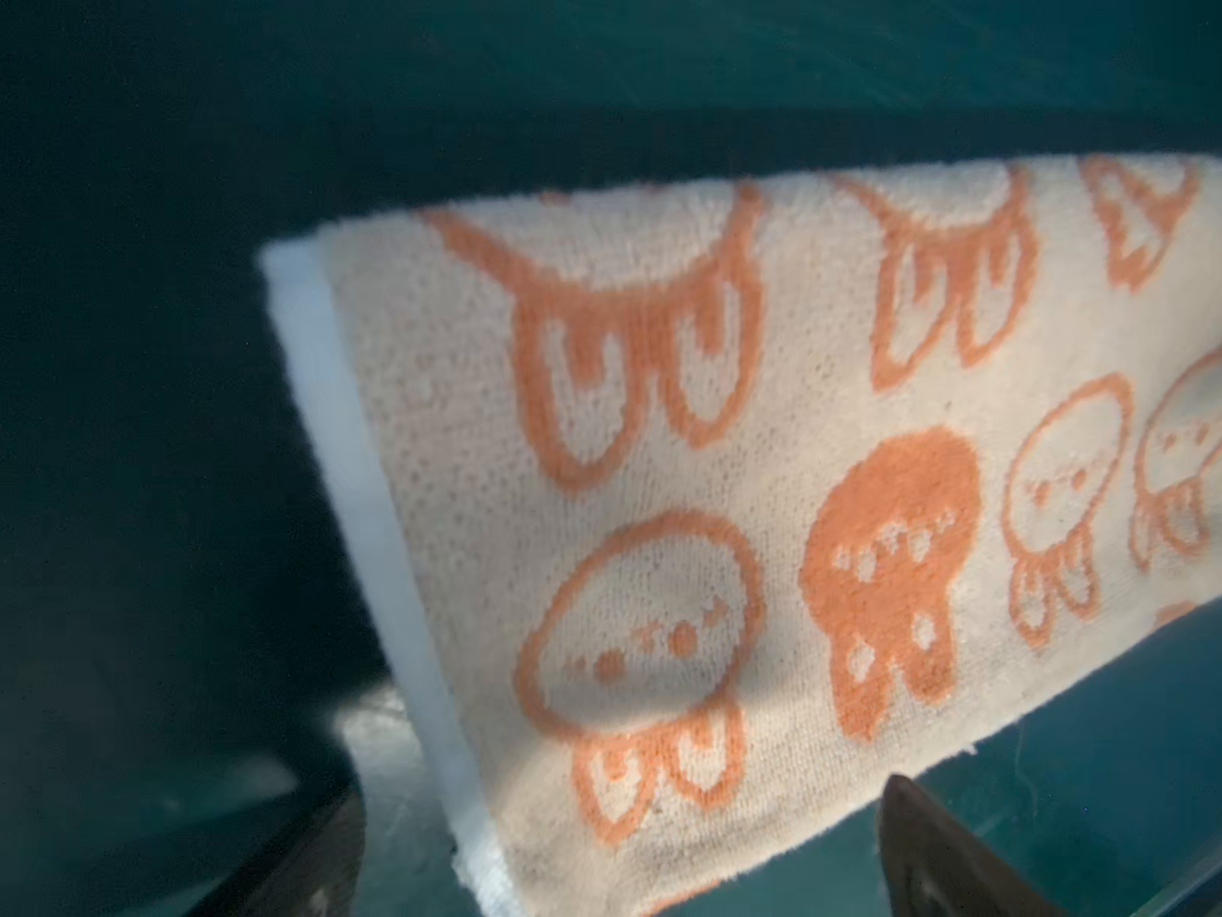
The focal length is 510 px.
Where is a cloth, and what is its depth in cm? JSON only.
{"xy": [809, 453], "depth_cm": 10.0}
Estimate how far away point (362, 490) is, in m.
0.08
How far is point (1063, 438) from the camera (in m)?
0.12
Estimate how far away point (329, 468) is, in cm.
7.7
